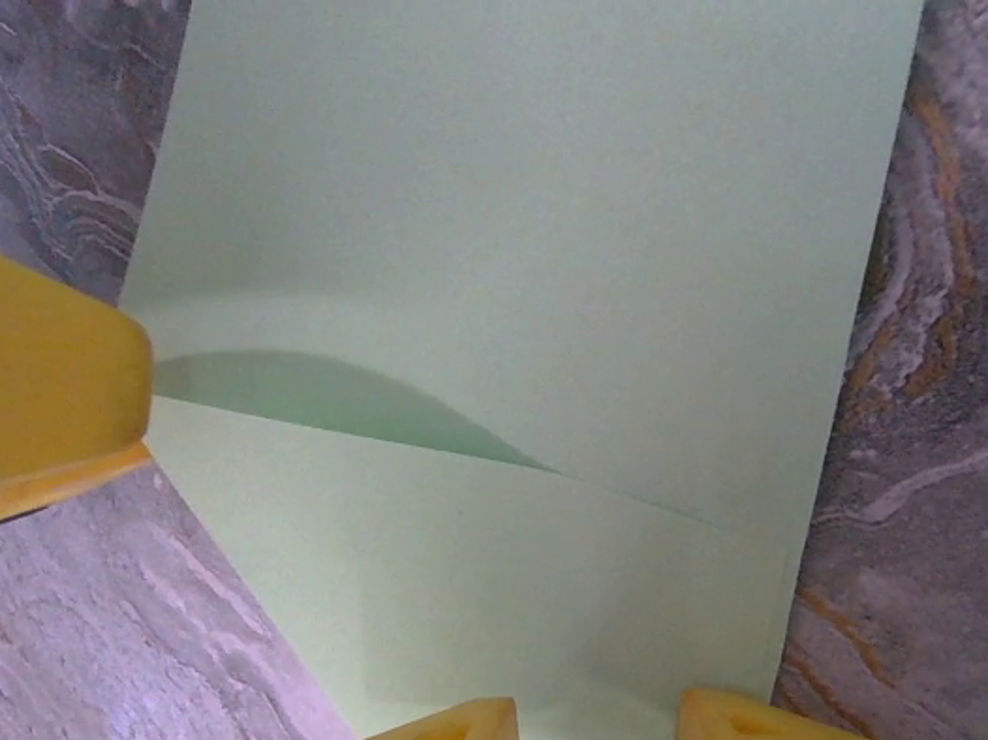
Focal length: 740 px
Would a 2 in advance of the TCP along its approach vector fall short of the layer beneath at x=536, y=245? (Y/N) N
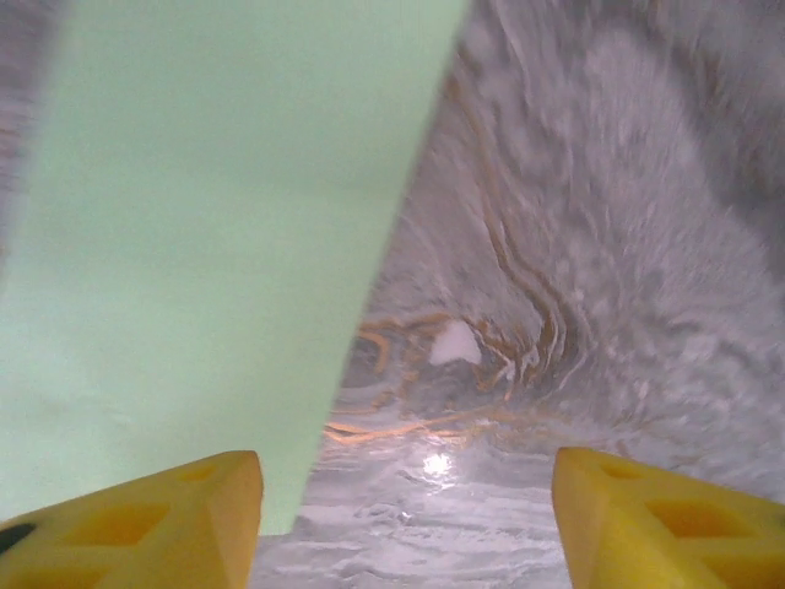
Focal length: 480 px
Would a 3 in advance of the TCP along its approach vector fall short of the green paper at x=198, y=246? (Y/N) N
